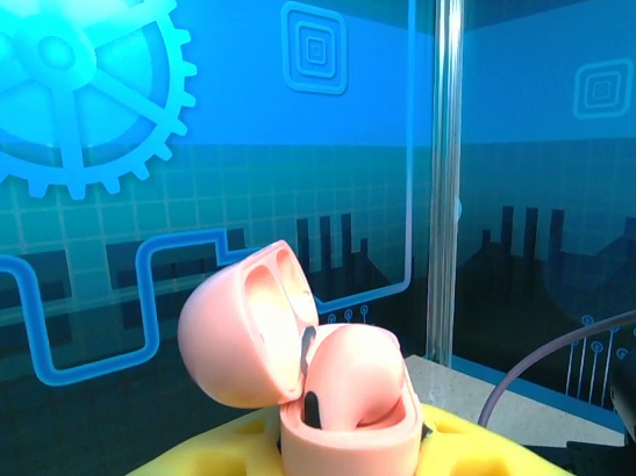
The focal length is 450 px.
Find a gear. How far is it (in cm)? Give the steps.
Pixel: (65, 72)
Edge pixels: (83, 28), (83, 197)
Span in pixels = 197 - 28 = 169 px
Physical span ≈ 17.4 cm
Depth = focal length × physical span / span in pixels = 450 × 17.4 / 169 = 46.3 cm
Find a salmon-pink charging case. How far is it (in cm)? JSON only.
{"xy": [349, 470], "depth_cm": 5.8}
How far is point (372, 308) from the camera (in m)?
0.806
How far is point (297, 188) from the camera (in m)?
0.664
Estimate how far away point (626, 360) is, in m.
0.227
